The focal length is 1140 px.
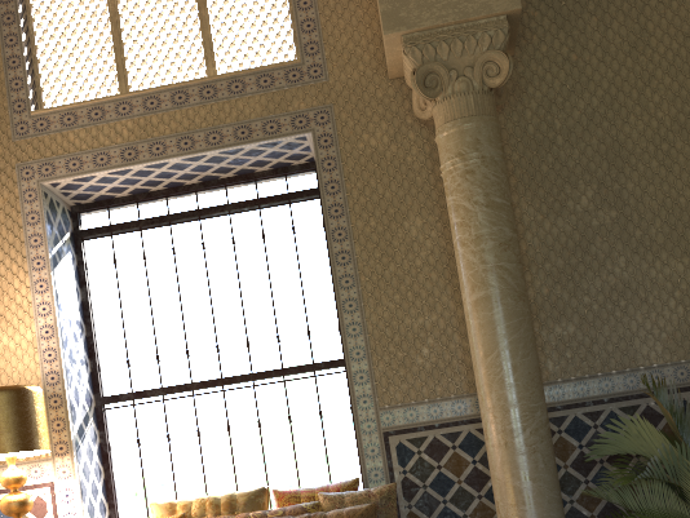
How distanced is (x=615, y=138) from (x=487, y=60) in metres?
1.63

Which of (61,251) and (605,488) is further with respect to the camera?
(61,251)

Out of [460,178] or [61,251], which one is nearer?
[460,178]

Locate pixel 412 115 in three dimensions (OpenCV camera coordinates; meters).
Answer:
(0.65, -1.38, 11.45)

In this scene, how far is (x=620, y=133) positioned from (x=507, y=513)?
3843 millimetres

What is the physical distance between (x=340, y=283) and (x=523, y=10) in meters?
3.17

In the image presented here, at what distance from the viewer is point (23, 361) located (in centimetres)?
1130

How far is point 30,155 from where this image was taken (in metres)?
11.7

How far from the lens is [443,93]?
10567 millimetres

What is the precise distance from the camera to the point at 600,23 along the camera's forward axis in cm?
1148

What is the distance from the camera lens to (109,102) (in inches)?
463

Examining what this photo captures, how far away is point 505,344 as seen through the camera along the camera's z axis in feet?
32.8

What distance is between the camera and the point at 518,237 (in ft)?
36.5

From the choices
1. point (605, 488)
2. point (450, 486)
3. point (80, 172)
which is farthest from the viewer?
point (80, 172)

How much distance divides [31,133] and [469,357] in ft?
16.3

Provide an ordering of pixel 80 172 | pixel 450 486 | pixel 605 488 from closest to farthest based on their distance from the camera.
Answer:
pixel 605 488, pixel 450 486, pixel 80 172

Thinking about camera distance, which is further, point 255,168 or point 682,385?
point 255,168

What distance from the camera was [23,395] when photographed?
33.4ft

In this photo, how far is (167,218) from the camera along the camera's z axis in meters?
12.5

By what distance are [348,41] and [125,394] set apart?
4.31m

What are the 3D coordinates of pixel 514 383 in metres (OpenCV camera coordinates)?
(1.46, 1.07, 9.94)

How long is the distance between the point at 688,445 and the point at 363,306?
135 inches

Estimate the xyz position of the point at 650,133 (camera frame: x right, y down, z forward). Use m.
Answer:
(2.87, -1.16, 11.22)
